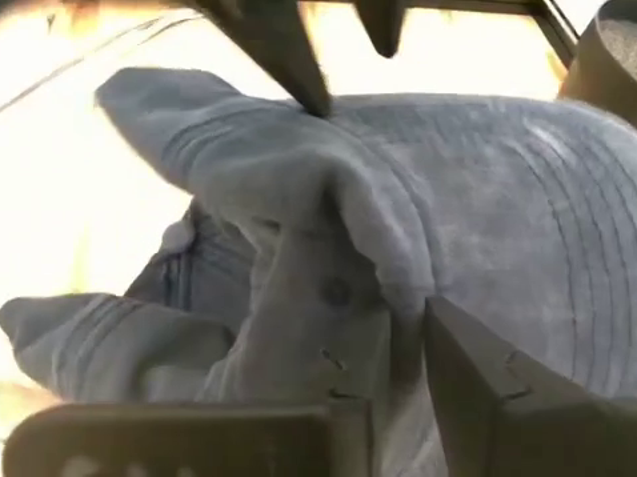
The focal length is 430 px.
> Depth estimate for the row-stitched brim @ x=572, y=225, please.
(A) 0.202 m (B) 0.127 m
(B)
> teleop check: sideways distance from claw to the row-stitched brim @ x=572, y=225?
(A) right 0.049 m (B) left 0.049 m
(A)
